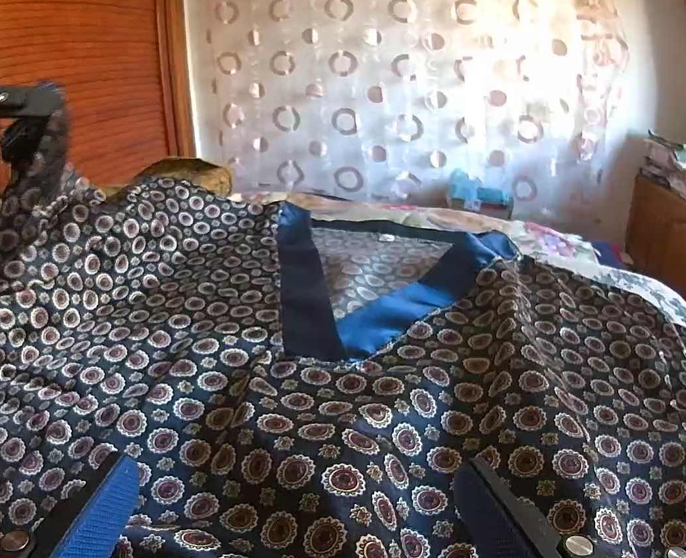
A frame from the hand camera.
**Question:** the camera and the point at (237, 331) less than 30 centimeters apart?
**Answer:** yes

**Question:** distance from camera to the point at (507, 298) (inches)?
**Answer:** The camera is 9.9 inches from the point at (507, 298).

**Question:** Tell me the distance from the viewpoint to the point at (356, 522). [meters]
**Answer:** The depth is 0.107 meters.

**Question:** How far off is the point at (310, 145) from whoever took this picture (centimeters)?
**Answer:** Its depth is about 211.1 centimeters.

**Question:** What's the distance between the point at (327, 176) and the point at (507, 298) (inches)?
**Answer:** Straight line: 78.8 inches.

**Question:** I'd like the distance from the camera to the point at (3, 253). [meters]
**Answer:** I'd estimate 0.221 meters.

